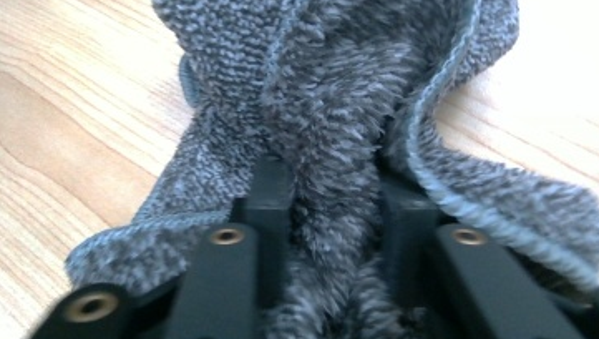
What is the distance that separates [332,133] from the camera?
0.084 meters

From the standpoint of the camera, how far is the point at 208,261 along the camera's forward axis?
62mm

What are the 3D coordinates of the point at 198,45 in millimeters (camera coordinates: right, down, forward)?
(-25, -30, 87)

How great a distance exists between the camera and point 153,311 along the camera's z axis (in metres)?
0.063

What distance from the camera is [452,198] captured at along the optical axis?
80mm

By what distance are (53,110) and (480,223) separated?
14.8cm

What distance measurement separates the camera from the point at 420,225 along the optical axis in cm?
7.3

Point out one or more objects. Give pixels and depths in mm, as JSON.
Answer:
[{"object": "cloth", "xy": [344, 125], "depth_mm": 83}]

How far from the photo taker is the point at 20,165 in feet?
0.410

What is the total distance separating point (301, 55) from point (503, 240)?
6.0 cm

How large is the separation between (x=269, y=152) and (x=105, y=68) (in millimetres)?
93

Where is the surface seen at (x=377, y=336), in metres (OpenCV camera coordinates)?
(0.016, 0.034, 0.075)

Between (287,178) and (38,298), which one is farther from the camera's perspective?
(38,298)

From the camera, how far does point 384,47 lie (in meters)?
0.086

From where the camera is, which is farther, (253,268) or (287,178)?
(287,178)

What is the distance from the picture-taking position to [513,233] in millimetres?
77

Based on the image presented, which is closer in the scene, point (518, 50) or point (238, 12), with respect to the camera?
point (238, 12)

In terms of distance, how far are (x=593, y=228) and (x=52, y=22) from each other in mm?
205
